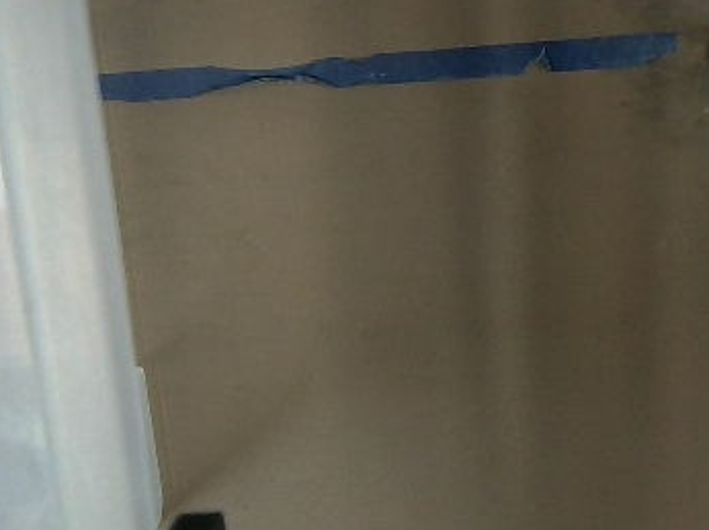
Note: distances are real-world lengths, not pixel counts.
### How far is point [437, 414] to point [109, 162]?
14.3 cm

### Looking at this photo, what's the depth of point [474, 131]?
30.3 cm

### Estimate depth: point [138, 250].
33.9 cm

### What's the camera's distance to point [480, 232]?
31.5 cm

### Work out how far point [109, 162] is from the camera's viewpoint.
32.9 cm

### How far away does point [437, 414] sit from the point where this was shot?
34.2 cm

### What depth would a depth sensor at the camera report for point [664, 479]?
33.6 cm

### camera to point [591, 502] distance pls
34.4 cm

